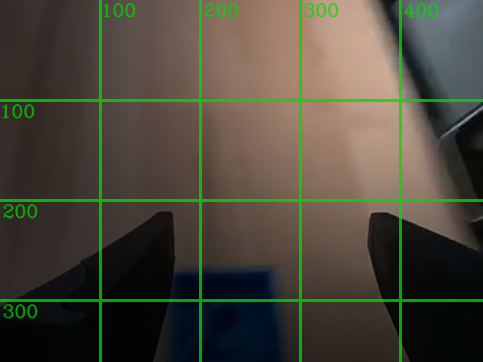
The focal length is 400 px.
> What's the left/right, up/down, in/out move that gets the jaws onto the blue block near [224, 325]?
About 0.01 m left, 0.04 m down and 0.01 m forward.
